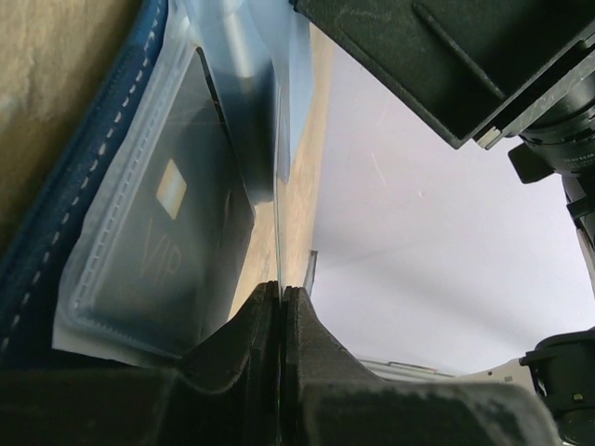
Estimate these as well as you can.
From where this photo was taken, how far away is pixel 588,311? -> 721 millimeters
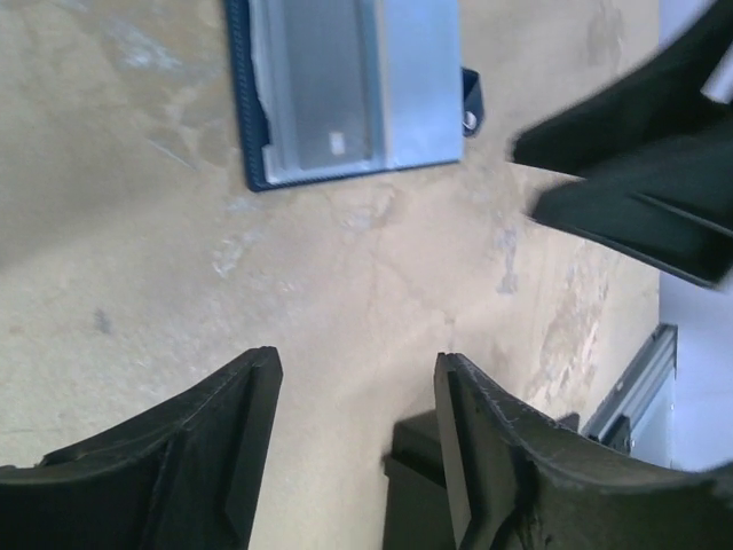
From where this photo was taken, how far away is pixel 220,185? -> 227 millimeters
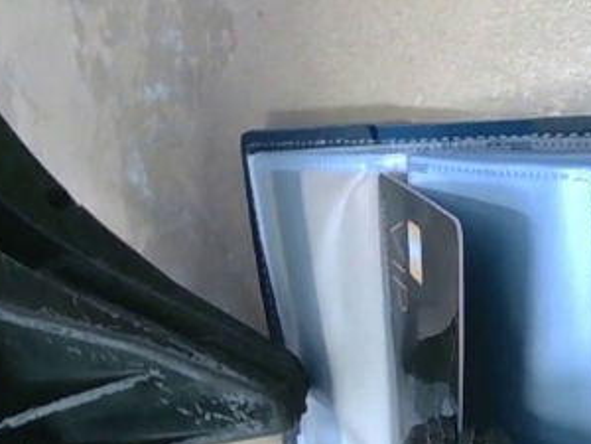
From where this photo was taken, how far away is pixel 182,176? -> 292 millimeters
